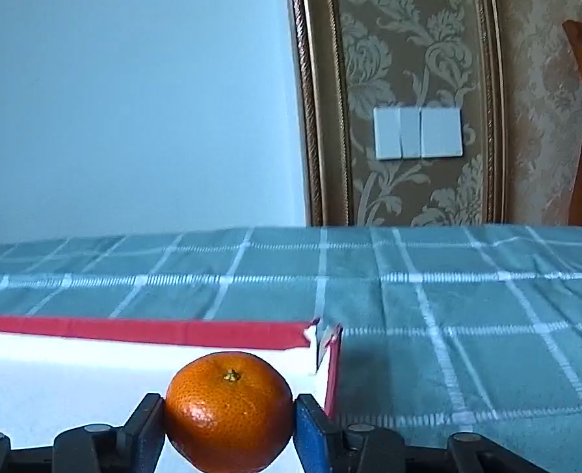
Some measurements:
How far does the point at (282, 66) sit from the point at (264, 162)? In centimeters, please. Somewhere around 17.7 centimeters.
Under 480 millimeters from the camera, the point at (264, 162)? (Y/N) N.
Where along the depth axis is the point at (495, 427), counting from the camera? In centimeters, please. Maybe 23.6 centimeters.
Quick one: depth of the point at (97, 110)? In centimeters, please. Its depth is about 79.1 centimeters.
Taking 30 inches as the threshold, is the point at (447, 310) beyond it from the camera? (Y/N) N.
